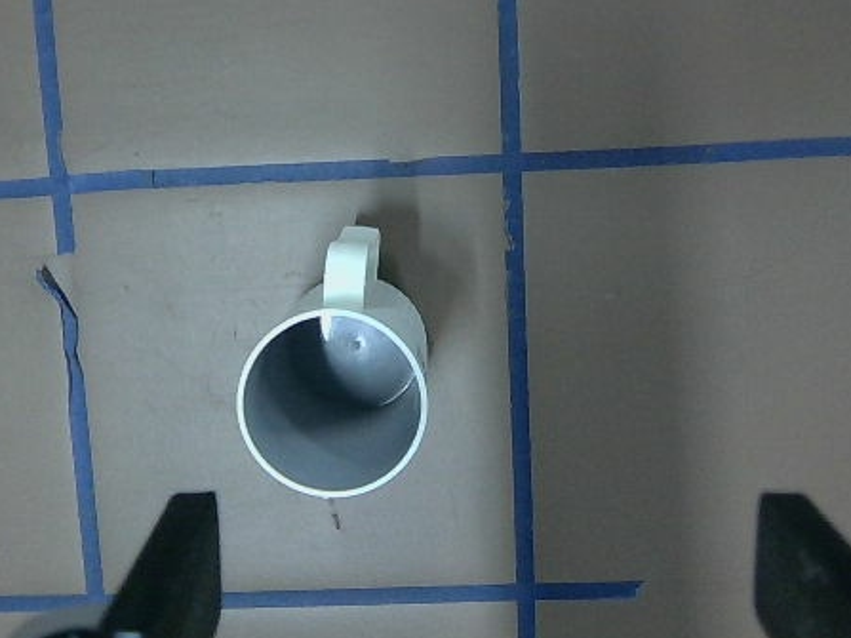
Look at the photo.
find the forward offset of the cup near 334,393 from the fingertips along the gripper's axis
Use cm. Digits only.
30.4
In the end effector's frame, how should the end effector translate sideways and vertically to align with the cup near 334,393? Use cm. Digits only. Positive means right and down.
(-5.7, 8.2)
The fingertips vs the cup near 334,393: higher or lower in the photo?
lower
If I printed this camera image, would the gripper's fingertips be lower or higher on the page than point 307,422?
lower
